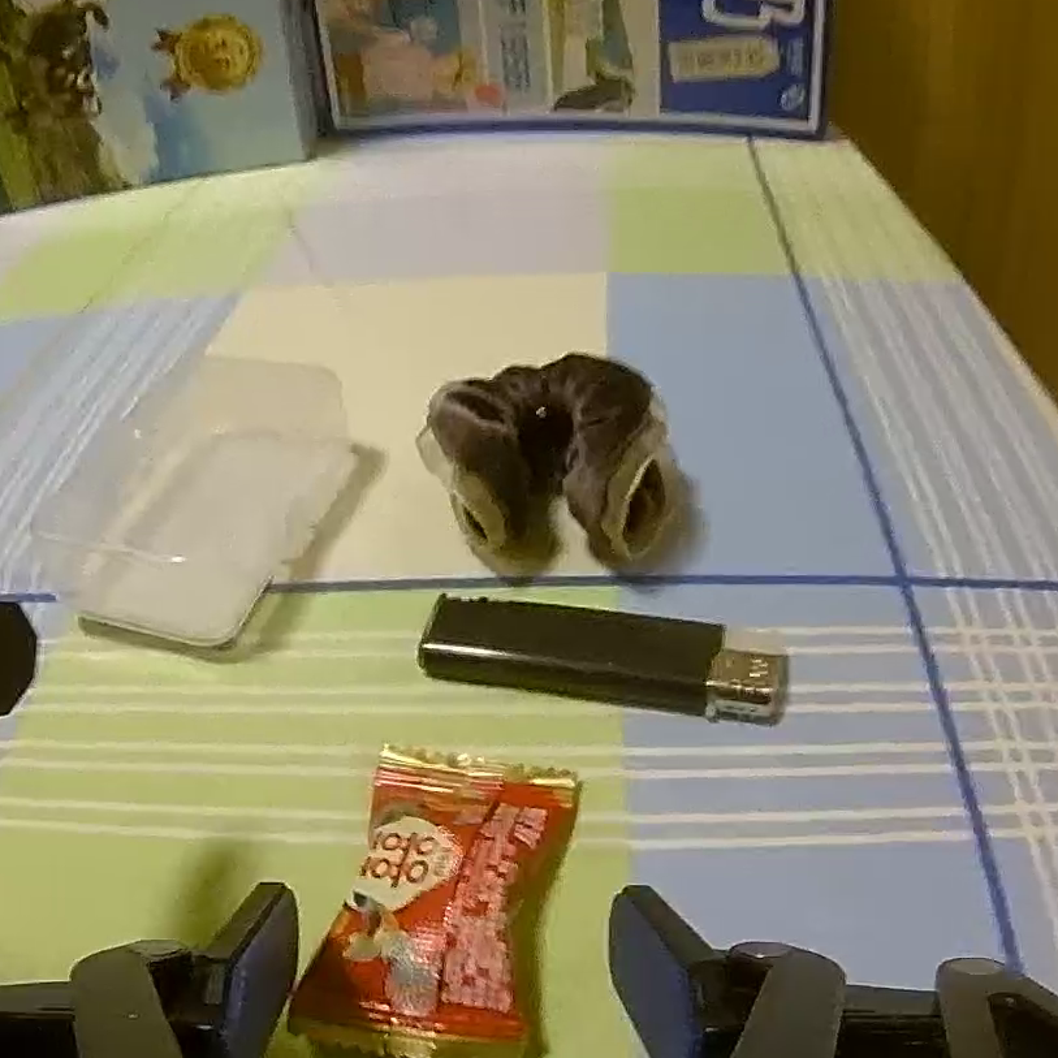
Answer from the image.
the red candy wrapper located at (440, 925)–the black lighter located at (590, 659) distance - 0.08 metres
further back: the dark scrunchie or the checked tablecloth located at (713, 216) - the checked tablecloth
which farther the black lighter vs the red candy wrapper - the black lighter
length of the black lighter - 0.08 metres
